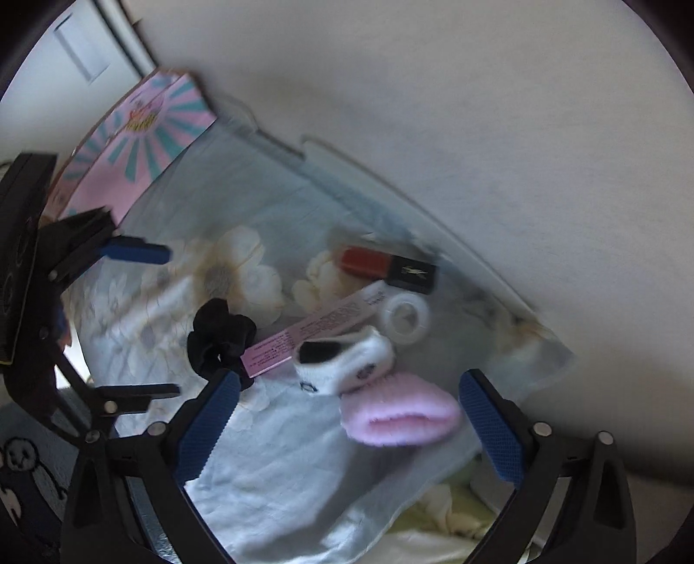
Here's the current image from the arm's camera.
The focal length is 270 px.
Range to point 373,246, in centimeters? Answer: 21.5cm
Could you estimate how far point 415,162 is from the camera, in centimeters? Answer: 15.4cm
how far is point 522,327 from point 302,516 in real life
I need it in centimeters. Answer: 23.6cm
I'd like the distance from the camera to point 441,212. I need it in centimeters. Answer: 17.2cm
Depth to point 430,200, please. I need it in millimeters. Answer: 172mm
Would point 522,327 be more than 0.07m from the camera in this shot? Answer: Yes
